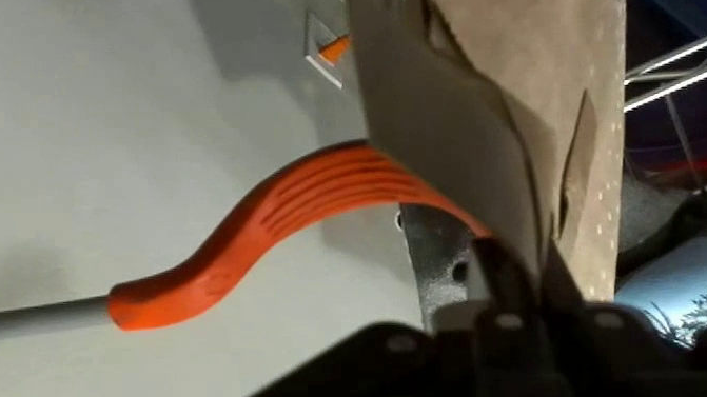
Looking through the camera, the spot at (227,170) is about 90.5 centimetres away.
The estimated depth of the spot at (165,329) from the camera is 71.0 centimetres.
Of the two, the spot at (51,292) and the spot at (232,105), the one nearest the camera is the spot at (51,292).
From the viewpoint of this photo, the spot at (357,160) is 21.6 centimetres away.
